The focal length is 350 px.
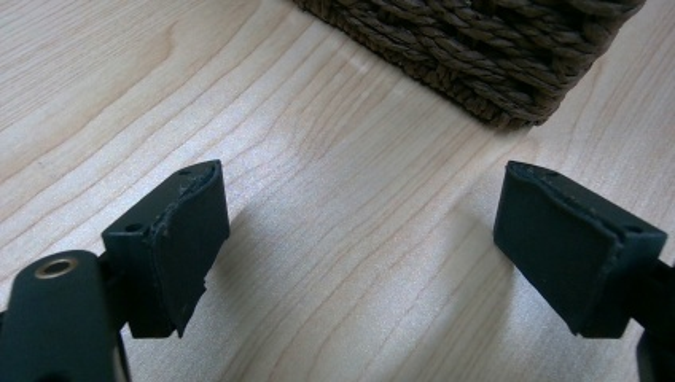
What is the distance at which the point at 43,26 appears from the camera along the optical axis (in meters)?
0.14

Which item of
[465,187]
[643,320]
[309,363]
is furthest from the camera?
[465,187]

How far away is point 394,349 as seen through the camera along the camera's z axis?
9.1cm

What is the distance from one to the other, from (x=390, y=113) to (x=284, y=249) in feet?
0.20

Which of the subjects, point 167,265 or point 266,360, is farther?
point 266,360

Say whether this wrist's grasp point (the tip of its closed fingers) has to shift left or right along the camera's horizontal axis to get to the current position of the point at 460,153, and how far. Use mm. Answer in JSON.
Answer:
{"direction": "right", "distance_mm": 32}

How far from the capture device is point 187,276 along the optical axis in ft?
0.24

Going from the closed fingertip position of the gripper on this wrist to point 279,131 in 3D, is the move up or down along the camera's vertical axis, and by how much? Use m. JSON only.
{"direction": "up", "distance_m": 0.022}

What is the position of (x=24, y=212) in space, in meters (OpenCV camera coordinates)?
(-0.096, 0.006, 0.105)

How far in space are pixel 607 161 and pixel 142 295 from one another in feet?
0.47

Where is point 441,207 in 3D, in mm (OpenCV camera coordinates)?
(33, 5, 108)

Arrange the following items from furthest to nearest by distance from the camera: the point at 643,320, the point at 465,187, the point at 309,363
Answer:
the point at 465,187 → the point at 309,363 → the point at 643,320

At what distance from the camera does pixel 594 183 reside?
0.11 metres

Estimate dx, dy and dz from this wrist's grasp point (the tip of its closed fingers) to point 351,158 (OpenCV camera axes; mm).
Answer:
(-5, -13, 3)

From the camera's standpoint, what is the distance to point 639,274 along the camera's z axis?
6.2 cm

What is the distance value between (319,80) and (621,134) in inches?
4.32

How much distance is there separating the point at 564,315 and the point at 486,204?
0.140 ft

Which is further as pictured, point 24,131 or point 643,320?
point 24,131

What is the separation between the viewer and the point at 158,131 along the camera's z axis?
117 millimetres

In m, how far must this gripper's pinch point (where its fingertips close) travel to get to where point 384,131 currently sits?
0.03

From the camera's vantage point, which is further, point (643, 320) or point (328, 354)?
point (328, 354)

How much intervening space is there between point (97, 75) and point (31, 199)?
0.05m

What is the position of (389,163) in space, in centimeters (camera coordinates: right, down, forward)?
(1.7, -0.9, 11.4)

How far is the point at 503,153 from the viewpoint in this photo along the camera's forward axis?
0.12 meters

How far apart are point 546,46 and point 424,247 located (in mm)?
61

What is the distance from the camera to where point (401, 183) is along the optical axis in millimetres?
111

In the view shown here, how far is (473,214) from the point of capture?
0.11 metres
